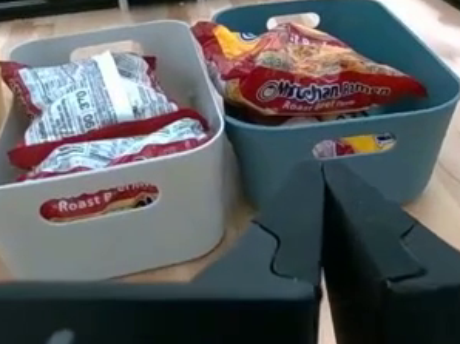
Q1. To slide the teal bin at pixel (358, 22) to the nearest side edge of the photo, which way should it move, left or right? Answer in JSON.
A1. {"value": "right"}

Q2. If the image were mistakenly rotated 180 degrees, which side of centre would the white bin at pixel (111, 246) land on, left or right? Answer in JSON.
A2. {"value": "right"}

